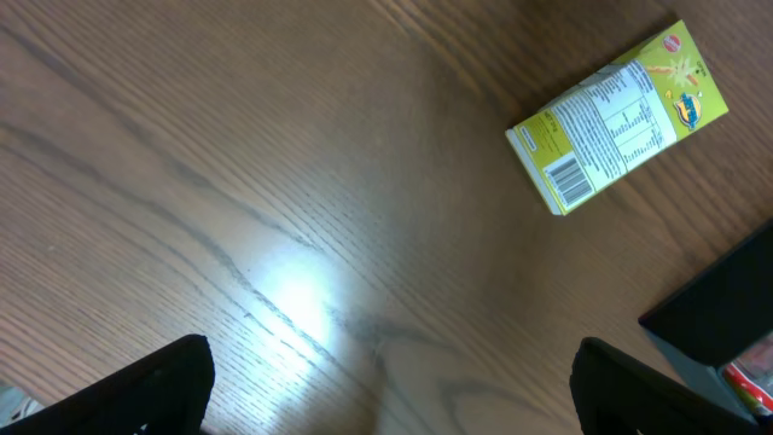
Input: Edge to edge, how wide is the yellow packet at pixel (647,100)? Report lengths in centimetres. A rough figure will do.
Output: Close to 7 centimetres.
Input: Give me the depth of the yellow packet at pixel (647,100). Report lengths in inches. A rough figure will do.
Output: Roughly 11 inches from the viewpoint.
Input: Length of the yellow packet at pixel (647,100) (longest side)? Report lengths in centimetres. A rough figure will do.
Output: It comes to about 15 centimetres.
